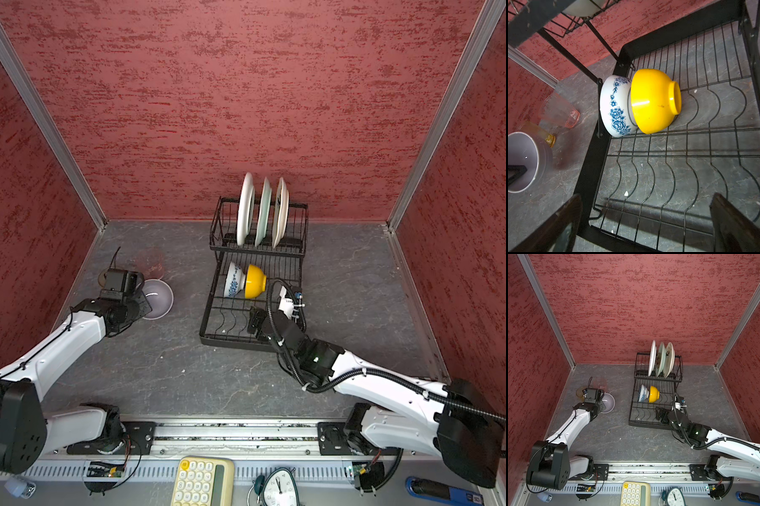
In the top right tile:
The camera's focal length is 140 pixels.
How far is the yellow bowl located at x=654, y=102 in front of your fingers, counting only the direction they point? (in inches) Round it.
5
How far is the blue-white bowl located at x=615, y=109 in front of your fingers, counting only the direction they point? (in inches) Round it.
6
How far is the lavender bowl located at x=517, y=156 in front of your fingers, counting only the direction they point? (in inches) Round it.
8
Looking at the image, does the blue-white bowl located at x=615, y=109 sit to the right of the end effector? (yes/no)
No.
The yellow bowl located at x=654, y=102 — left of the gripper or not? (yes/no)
No.
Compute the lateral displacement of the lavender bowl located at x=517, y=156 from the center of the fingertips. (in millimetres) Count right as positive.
-304
